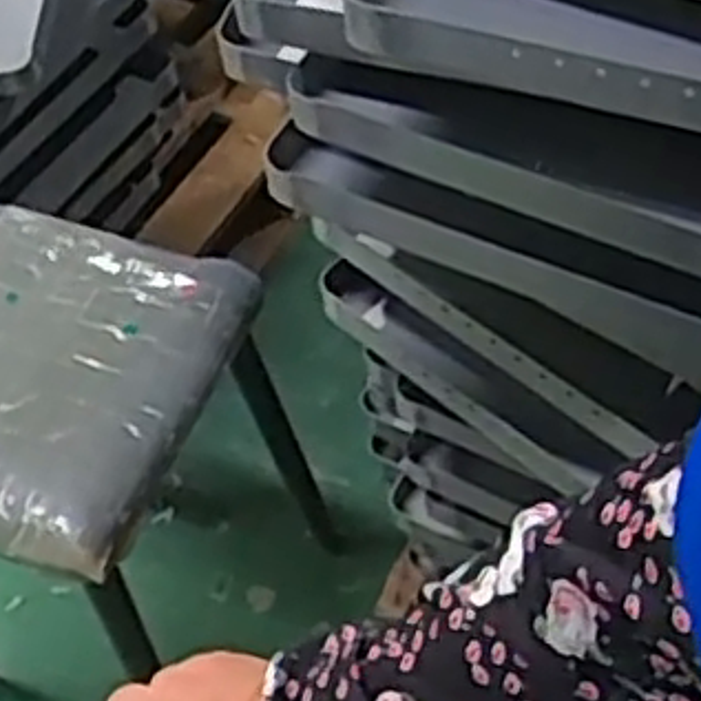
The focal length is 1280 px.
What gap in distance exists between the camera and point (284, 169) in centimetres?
70.5

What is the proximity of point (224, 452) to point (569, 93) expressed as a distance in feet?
2.848

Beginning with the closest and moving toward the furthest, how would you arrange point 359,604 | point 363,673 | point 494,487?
1. point 363,673
2. point 494,487
3. point 359,604

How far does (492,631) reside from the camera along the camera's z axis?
469 millimetres

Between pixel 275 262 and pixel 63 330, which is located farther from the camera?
pixel 275 262

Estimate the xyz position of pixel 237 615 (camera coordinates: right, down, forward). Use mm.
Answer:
(-112, 267, 1297)

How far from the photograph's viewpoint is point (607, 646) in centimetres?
44.1

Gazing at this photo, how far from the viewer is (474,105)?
0.627 m

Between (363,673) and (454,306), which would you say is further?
(454,306)

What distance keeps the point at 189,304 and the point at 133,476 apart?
15.5 centimetres

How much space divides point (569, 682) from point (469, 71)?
11.57 inches

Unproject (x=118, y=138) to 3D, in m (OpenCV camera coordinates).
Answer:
(-0.258, -0.237, 1.440)

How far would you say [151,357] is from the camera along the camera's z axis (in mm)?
938

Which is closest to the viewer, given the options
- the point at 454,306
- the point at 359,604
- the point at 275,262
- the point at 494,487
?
the point at 454,306

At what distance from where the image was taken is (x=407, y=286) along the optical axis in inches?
32.11

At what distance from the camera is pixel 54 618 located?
129.6cm

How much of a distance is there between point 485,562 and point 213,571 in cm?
86.7

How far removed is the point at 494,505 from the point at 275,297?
1.793ft

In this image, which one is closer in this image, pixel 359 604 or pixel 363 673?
pixel 363 673

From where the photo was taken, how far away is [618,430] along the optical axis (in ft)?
2.376

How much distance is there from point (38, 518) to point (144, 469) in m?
0.077

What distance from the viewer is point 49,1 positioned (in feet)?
4.291

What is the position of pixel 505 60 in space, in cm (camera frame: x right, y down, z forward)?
(7.1, -13.2, 57.9)
